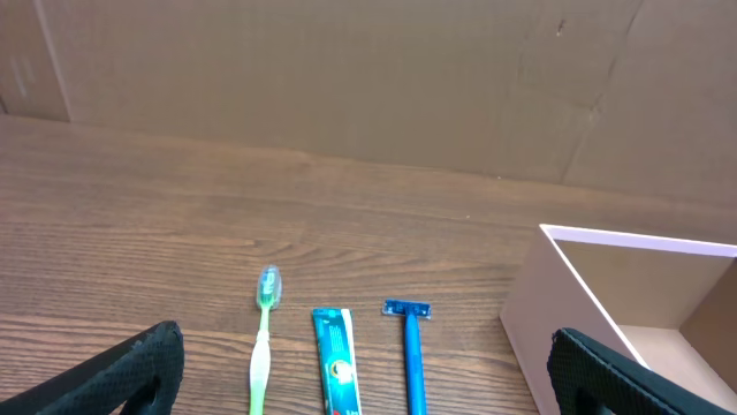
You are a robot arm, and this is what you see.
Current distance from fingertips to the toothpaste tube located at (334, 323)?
21.6cm
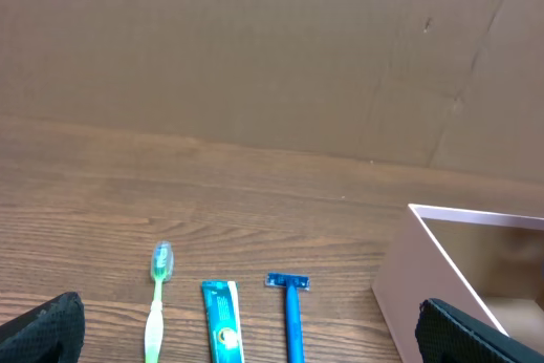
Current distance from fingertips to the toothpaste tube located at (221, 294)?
21.5cm
